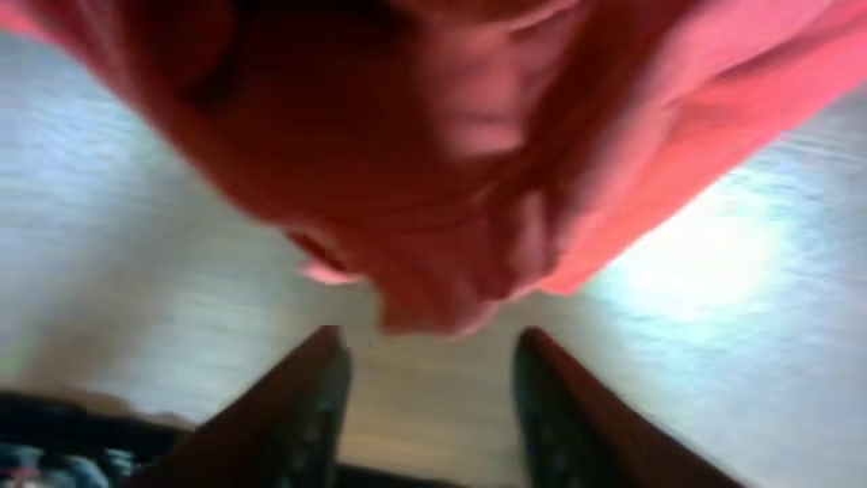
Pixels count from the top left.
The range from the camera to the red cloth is 0.149 m.
